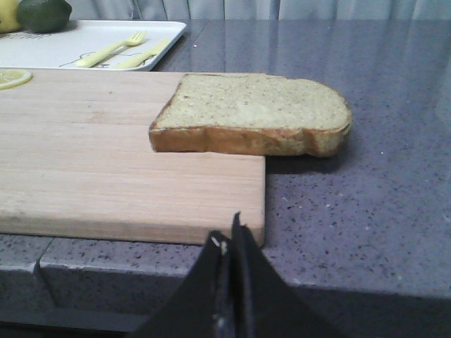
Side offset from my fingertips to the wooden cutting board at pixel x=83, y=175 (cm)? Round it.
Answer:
It's 9 centimetres left.
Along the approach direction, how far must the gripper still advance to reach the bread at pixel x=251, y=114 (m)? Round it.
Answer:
Approx. 0.15 metres.
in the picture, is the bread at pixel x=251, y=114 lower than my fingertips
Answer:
No.
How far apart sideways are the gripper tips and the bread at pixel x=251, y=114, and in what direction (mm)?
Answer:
That's 17 millimetres right.
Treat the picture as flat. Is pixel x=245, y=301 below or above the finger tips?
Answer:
Pixel x=245, y=301 appears below the finger tips in the picture.
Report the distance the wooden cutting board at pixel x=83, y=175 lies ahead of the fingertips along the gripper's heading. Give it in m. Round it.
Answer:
Around 0.11 metres forward.
